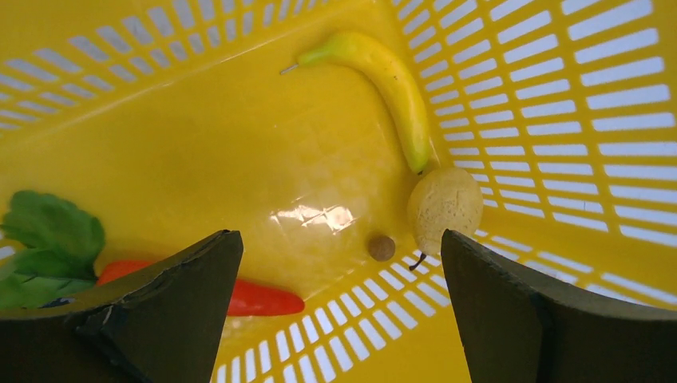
Looking at the front of a transparency of this image, is the yellow banana on the left or right of the red chili at pixel (259, 299)?
Answer:
Right.
From the camera's view, is the claim 'the red chili at pixel (259, 299) is not right of the yellow banana' mistaken?
Answer:
No.
If the photo were rotated 90 degrees clockwise, which would be further right: the pale yellow pear-like fruit at pixel (444, 206) or the yellow banana?
Answer:
The yellow banana.
In pixel coordinates where y counts downward from the top row, which of the yellow banana or the pale yellow pear-like fruit at pixel (444, 206) has the smaller y value?
Answer:
The yellow banana.
Should a person facing the camera turn right to look at the pale yellow pear-like fruit at pixel (444, 206)?
Answer:
No.
